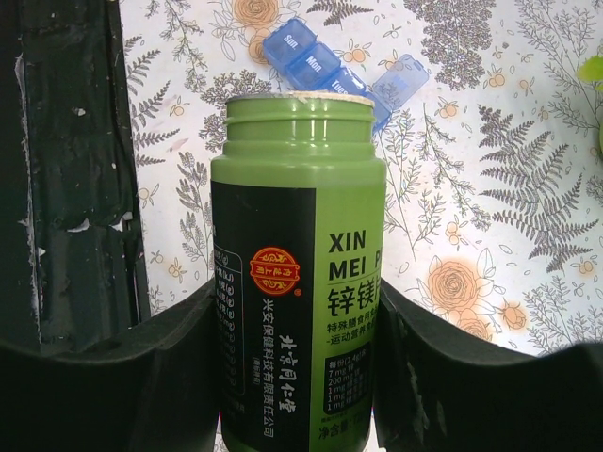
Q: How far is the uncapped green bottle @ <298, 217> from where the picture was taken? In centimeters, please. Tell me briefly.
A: The uncapped green bottle @ <298, 217> sits 8.4 cm from the camera.
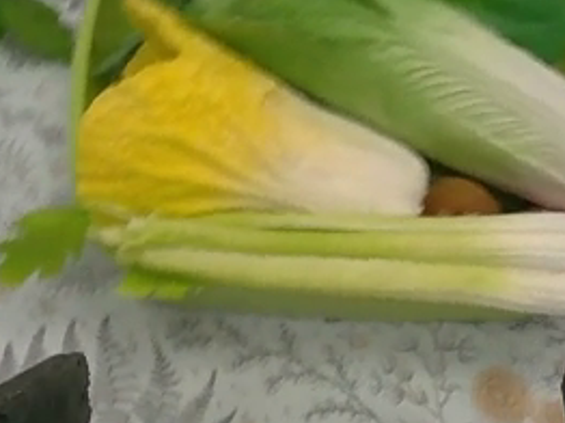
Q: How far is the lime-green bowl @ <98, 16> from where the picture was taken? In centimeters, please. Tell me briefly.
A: The lime-green bowl @ <98, 16> sits 53.4 cm from the camera.
